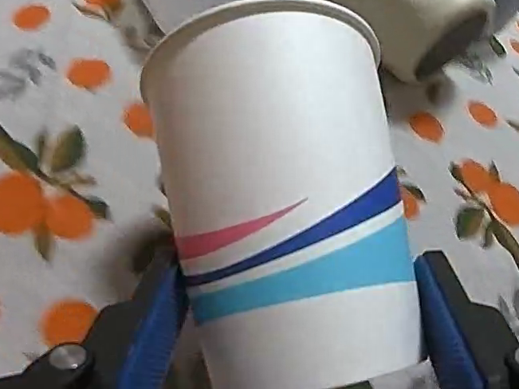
The white paper cup is approximately five centimetres in width.
